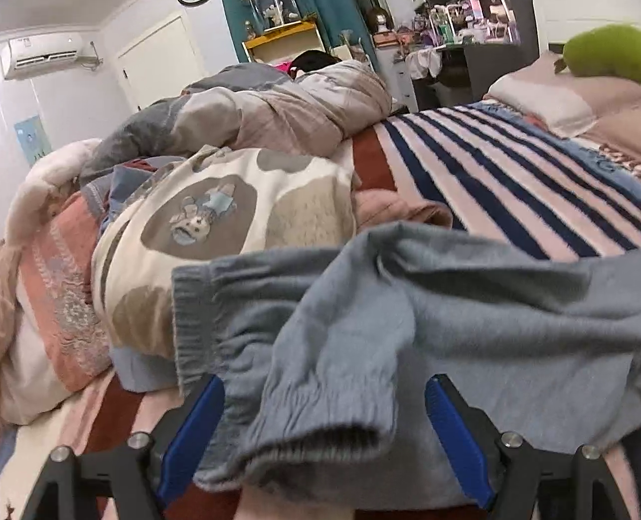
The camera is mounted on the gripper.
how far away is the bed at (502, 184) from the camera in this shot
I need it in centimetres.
41.7 cm.

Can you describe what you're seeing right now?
I see my two blue-padded gripper fingers in front of a grey garment with elastic cuffs on a striped bed, with a pile of rumpled bedding or clothes behind it and a cluttered bedroom beyond.

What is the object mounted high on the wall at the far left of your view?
It's a white wall-mounted air conditioner.

